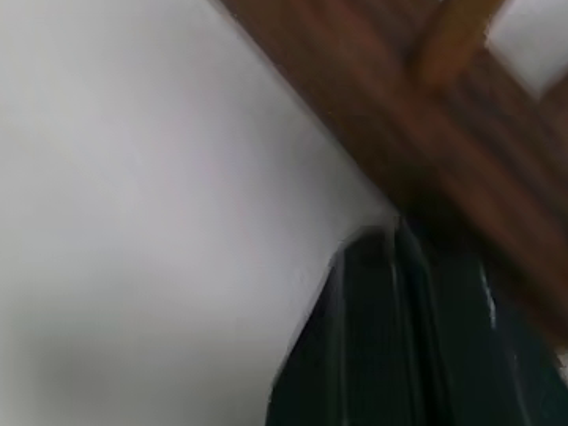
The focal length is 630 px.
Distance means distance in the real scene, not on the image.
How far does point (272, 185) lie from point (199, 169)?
0.042 feet

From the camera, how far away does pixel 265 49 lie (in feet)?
0.375

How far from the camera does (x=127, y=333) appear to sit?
98 millimetres

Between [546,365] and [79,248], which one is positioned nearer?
[546,365]

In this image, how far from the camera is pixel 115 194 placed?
105mm

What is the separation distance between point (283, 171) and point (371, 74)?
0.025 meters

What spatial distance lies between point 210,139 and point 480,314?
6.1cm

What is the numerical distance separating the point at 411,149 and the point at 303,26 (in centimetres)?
2.6

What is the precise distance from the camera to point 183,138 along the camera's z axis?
110 mm

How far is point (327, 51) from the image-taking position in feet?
0.323

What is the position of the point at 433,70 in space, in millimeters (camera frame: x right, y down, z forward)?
(23, -22, 92)

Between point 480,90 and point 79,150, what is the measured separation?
0.067 meters

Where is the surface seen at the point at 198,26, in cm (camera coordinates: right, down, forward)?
(-1.6, -3.6, 11.8)

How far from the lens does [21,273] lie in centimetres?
10.0

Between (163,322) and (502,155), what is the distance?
59mm

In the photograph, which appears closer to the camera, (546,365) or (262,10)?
(546,365)

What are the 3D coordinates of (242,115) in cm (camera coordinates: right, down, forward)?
(-0.7, -1.8, 11.4)

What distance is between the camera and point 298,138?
114 mm

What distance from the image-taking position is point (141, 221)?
104 mm

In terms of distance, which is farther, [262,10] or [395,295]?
[262,10]

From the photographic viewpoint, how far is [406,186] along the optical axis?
102mm
